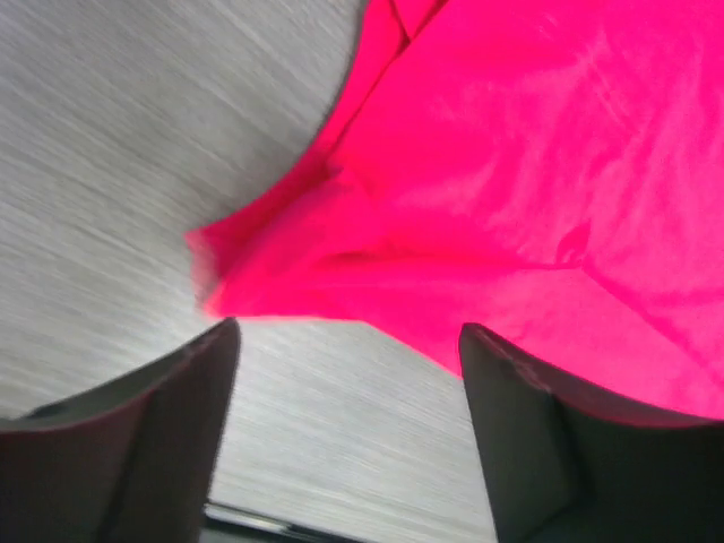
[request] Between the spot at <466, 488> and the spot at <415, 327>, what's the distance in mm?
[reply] ~171 millimeters.
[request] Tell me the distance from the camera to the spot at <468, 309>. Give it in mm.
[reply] ~291 millimeters.
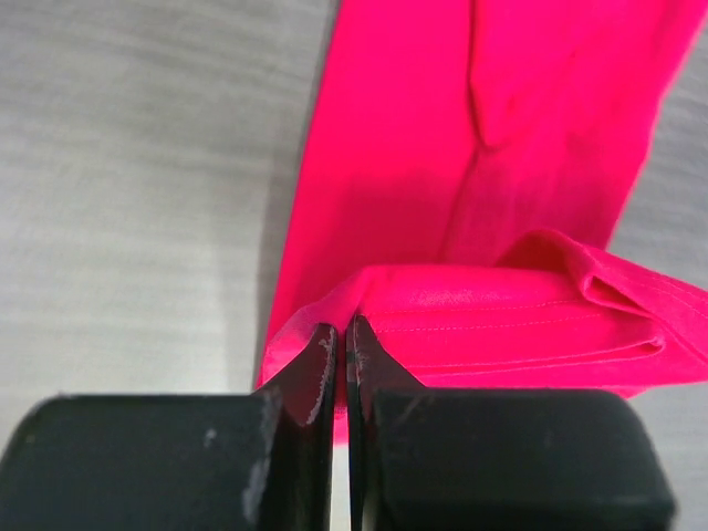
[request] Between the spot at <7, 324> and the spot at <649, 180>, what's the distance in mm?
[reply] ~384 millimeters.
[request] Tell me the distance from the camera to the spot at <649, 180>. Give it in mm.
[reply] ~279 millimeters.
